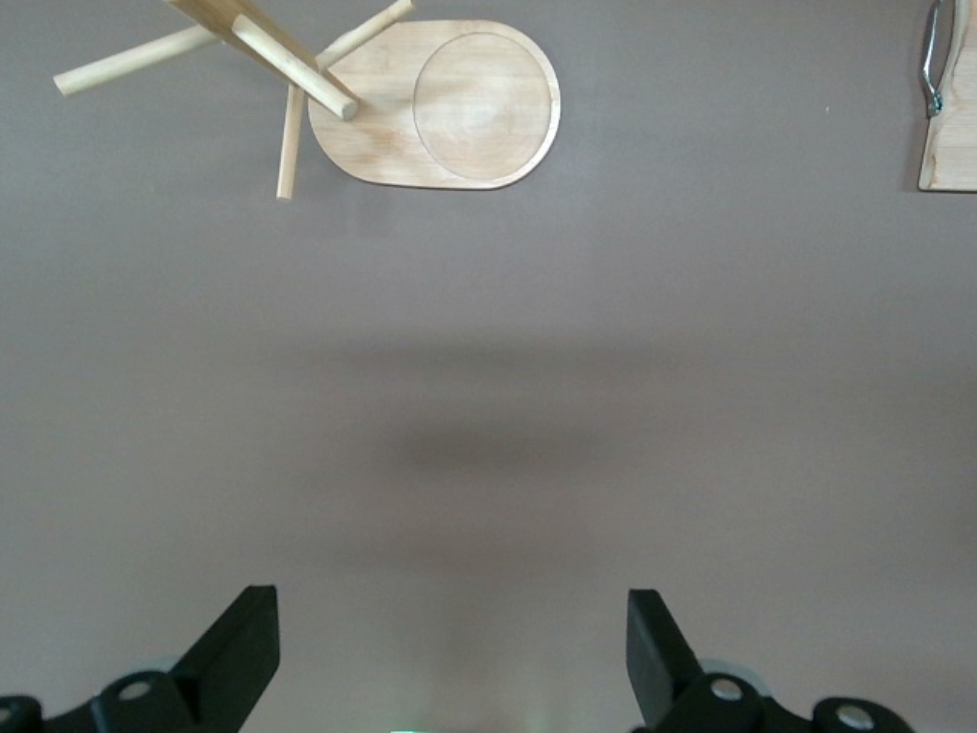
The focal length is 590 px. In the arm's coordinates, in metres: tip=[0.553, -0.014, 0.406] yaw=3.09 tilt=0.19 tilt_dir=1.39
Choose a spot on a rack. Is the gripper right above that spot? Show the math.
Rack: at (443, 107)
Where the gripper would land: (491, 322)
Error right in the image ~ -0.038 m
Error up in the image ~ 0.185 m
Image right, in the arm's axes = (cos(yaw), sin(yaw)) = (cos(3.09), sin(3.09)) = (-0.999, 0.052)
Image up, in the arm's axes = (-sin(yaw), cos(yaw)) = (-0.052, -0.999)
Move = error right * image right + error up * image up = -0.038 * (-0.999, 0.052) + 0.185 * (-0.052, -0.999) = (0.028, -0.187) m
Target = tip + move = (0.553, -0.014) + (0.028, -0.187) = (0.581, -0.201) m
Length of the move = sqrt(0.028**2 + (-0.187)**2) = 0.189 m
Lined up (within 0.02 m)? 0.189 >= 0.02, so no
